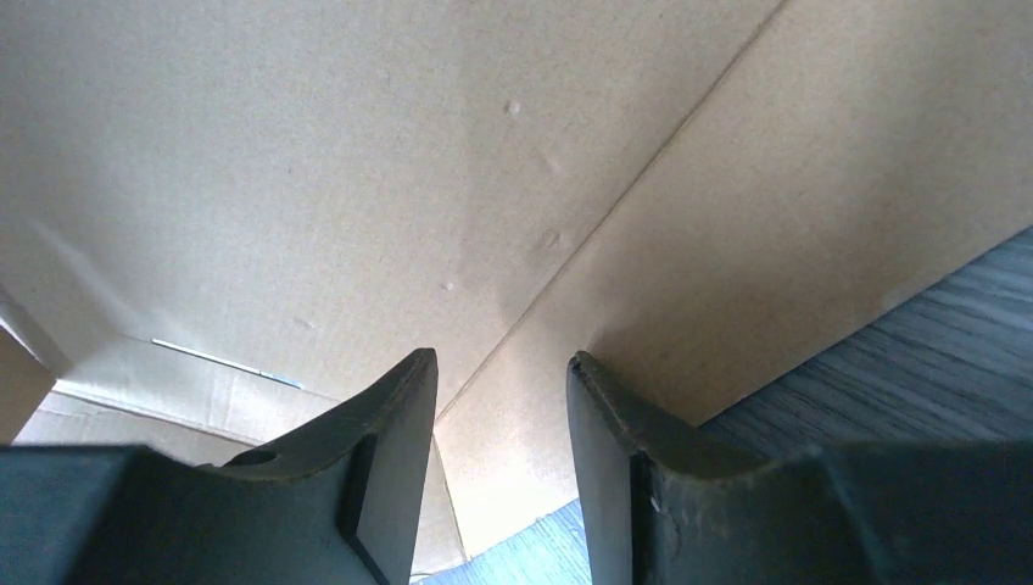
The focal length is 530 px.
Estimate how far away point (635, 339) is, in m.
0.130
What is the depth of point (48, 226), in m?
0.170
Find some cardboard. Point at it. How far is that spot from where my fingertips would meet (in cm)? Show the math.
Where the fingertips would meet: pixel (499, 363), depth: about 14.9 cm
Cardboard: pixel (837, 182), depth: about 9.1 cm
Forward = object depth - fingertip depth = 9.1 - 14.9 = -5.8 cm
Right of the fingertips: about 6.0 cm
Down from the fingertips: about -3.8 cm
Straight-line distance = sqrt(forward^2 + right^2 + down^2) = sqrt((-5.8)^2 + 6.0^2 + (-3.8)^2) = 9.2 cm
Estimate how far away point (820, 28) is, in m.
0.089
